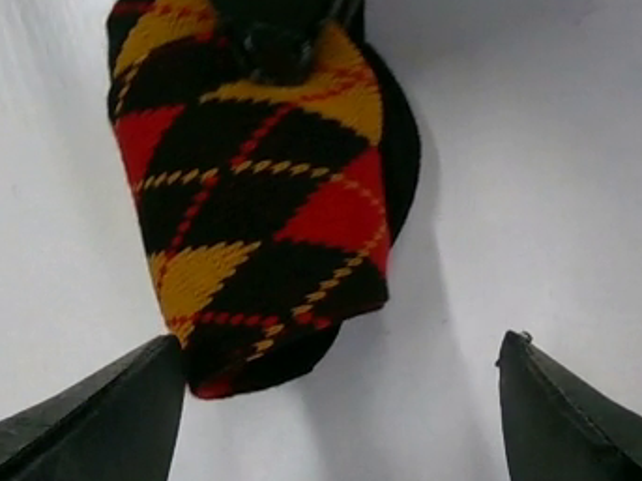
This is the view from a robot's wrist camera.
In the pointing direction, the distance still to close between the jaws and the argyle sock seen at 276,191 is 3 cm.
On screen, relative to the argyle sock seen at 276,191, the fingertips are lower.
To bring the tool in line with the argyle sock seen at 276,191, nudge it left.
